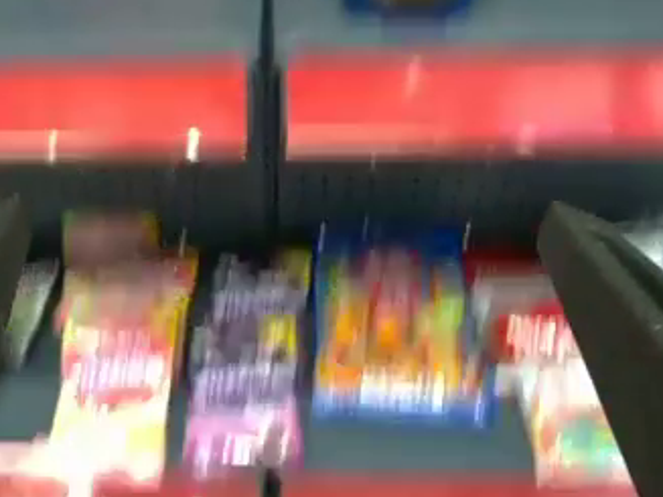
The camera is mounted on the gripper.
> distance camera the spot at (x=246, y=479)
22.5 inches
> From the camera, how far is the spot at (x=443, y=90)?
11.7 inches
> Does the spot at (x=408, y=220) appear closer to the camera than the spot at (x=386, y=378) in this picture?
no
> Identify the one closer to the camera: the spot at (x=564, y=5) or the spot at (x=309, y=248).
the spot at (x=564, y=5)
